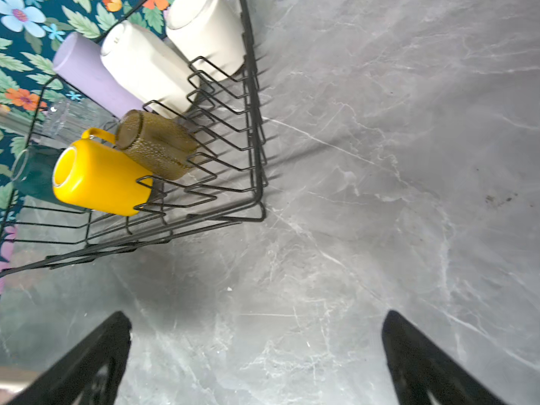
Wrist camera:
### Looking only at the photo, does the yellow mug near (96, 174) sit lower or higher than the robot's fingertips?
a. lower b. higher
b

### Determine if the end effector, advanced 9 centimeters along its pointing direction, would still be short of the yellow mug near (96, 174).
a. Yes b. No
a

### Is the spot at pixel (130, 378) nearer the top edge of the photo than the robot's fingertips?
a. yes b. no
b

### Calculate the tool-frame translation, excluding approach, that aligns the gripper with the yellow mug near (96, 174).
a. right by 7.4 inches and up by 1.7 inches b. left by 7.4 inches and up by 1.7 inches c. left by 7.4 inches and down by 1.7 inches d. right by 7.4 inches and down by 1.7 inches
c

